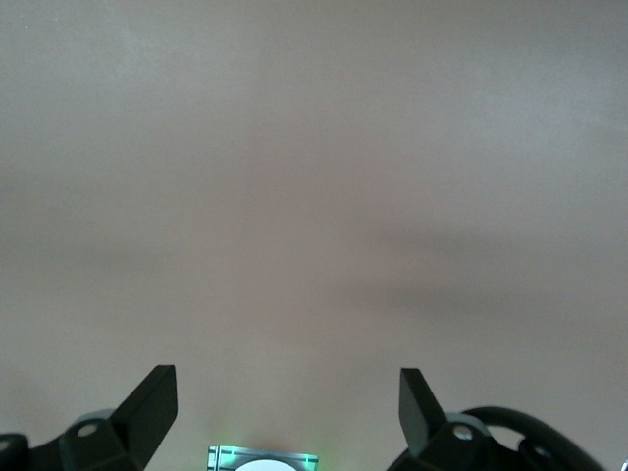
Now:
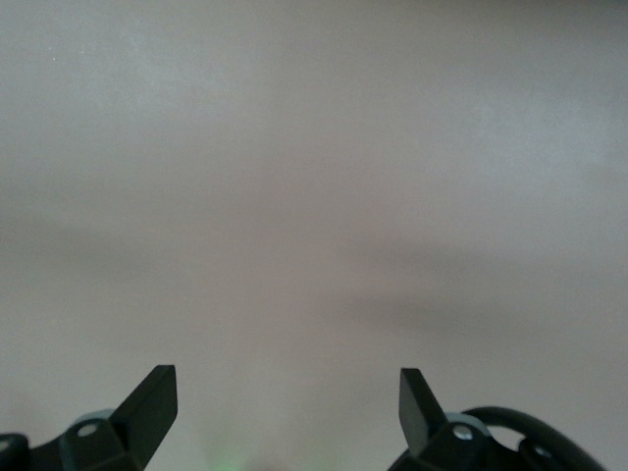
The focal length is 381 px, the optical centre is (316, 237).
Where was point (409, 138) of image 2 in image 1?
[401, 102]
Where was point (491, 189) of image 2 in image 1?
[487, 154]
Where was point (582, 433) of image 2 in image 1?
[584, 400]
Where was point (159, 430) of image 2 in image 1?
on the gripper
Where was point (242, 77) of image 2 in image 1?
[224, 42]
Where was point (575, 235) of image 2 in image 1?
[576, 198]
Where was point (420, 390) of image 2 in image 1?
on the gripper
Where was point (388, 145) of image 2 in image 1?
[378, 110]
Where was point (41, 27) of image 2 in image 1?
out of view
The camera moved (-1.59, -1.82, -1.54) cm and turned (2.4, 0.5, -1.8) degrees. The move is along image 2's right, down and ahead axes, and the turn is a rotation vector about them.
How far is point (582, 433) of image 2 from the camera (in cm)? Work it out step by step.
Match in image 1: (584, 400)
Lens distortion: small
With the camera's turn undone = (584, 400) rotated by (-2.4, -0.5, 1.8) degrees = (579, 427)
Shift in y = 427 - 433 = -6 px, too small to triangulate
Depth by eye ≈ 64.0 cm
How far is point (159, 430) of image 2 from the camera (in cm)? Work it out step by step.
Match in image 1: it moves with the camera, so can't triangulate
Depth by eye ≈ 13.2 cm
